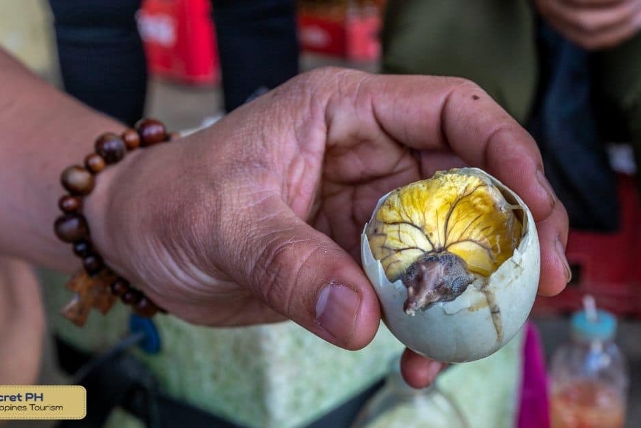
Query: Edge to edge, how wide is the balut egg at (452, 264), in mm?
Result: 49 mm
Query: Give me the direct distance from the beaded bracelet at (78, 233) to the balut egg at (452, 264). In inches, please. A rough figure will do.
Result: 6 in
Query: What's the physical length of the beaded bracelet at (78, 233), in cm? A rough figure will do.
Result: 7 cm
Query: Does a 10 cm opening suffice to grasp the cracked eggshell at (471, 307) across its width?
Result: yes
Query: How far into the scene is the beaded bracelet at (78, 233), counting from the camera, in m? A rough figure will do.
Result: 0.37 m
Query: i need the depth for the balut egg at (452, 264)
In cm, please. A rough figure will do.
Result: 30 cm
